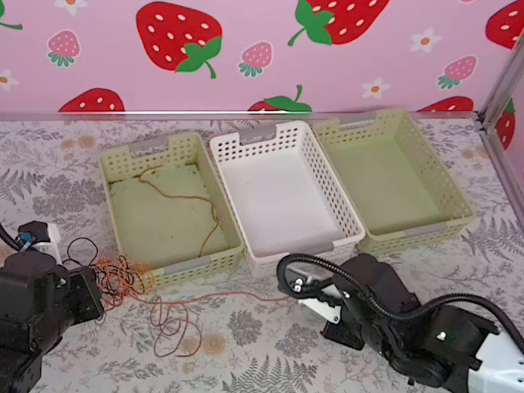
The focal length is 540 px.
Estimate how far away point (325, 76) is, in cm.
119.0
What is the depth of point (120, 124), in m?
1.22
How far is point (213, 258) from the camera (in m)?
0.93
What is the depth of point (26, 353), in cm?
58.9
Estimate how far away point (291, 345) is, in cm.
90.3
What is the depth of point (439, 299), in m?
0.61
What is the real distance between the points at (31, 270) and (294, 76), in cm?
77.9
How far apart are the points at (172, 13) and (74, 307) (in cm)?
62.8
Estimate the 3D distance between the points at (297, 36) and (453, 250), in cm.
51.6
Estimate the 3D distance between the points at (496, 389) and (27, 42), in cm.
100.0
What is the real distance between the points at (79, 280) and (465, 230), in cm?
74.0
